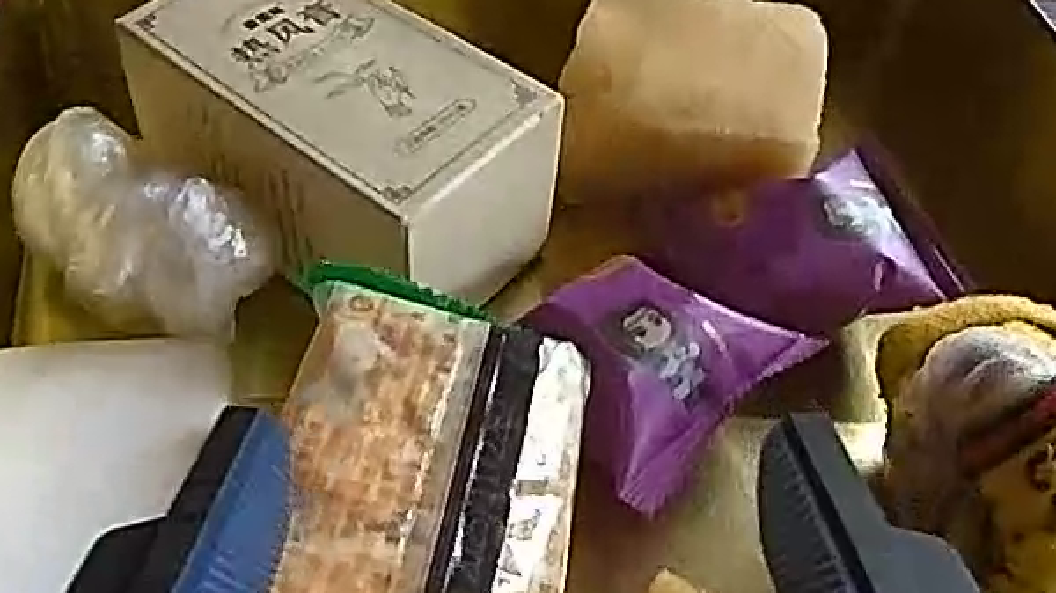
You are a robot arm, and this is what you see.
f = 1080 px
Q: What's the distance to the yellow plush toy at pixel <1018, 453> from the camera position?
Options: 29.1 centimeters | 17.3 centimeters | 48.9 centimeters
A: 17.3 centimeters
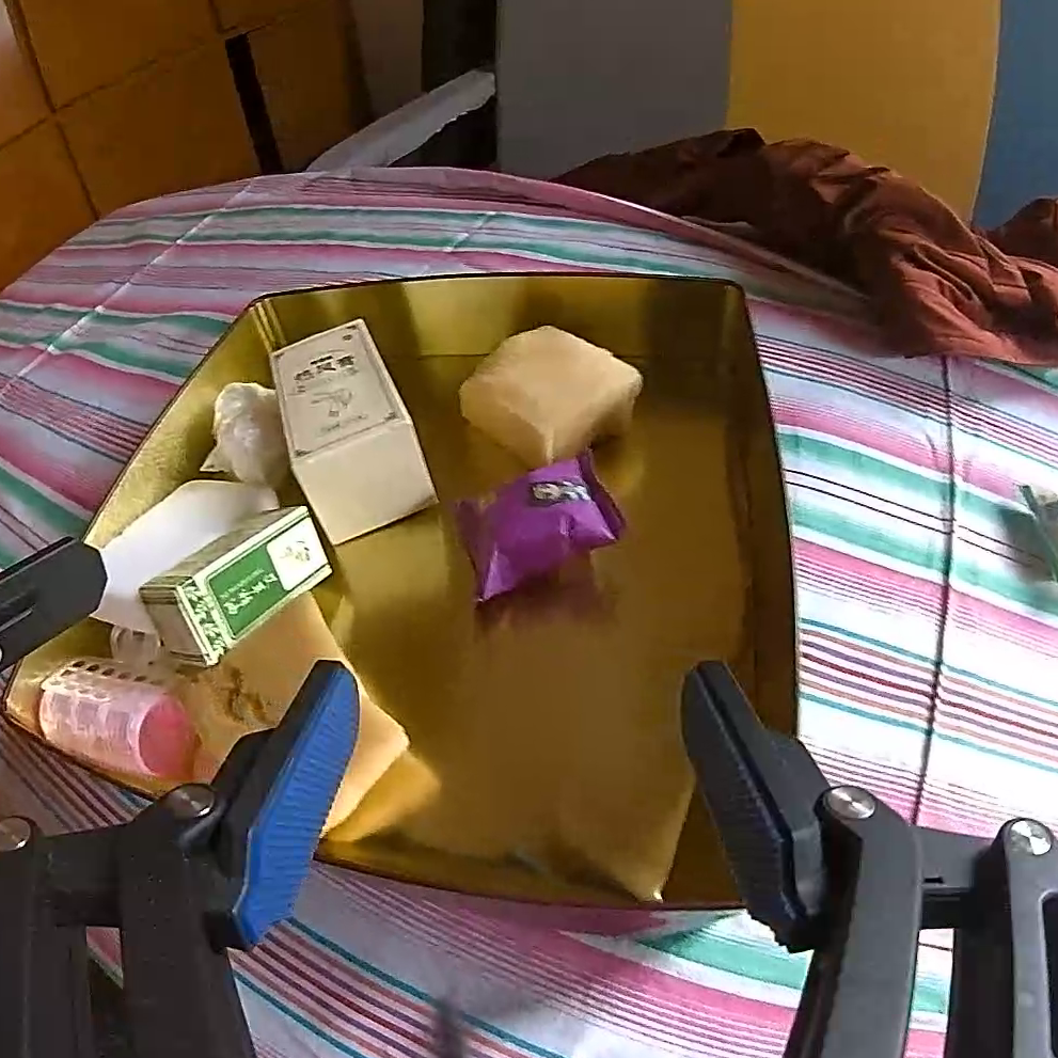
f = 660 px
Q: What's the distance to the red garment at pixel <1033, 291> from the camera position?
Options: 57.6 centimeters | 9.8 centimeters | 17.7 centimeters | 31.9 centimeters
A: 31.9 centimeters
